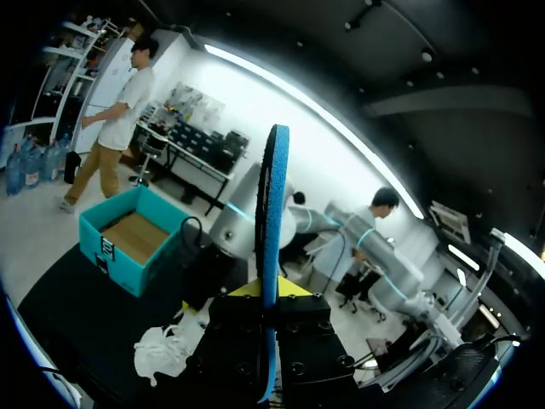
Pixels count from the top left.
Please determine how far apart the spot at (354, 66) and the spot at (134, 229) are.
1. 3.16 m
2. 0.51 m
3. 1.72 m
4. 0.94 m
1.
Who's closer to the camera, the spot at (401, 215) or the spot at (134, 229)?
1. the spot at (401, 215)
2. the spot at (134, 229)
2.
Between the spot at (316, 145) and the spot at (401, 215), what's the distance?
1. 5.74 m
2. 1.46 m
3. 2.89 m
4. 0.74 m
3.
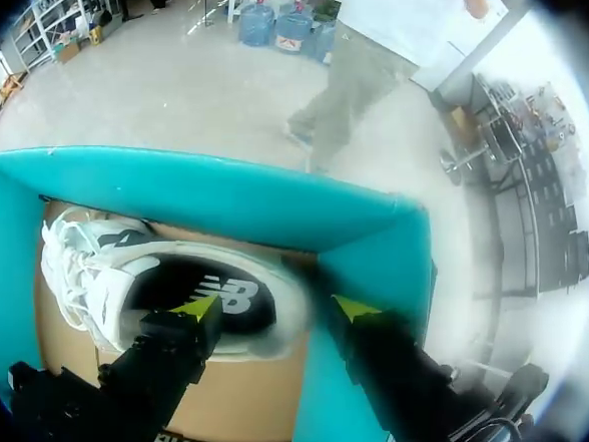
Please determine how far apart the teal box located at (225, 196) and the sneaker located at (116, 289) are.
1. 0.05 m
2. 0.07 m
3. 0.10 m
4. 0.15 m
2.
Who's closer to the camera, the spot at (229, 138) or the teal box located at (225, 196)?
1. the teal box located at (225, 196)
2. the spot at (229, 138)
1.
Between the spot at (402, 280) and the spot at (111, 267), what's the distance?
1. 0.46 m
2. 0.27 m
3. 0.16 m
3.
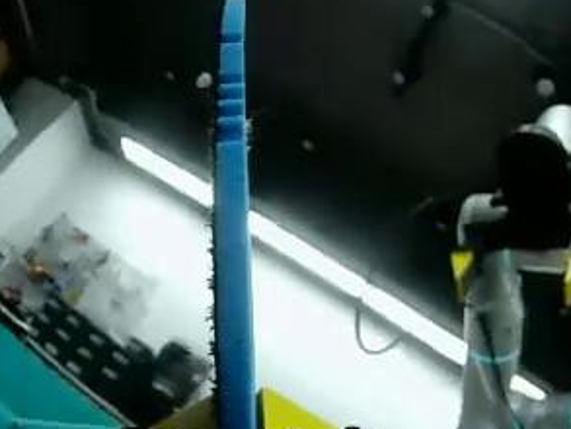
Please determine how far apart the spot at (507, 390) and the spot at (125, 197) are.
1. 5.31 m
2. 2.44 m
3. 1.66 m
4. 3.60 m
4.
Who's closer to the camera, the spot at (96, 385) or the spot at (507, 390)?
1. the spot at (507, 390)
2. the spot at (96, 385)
1.
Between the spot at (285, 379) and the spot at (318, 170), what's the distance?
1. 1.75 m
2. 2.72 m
1.
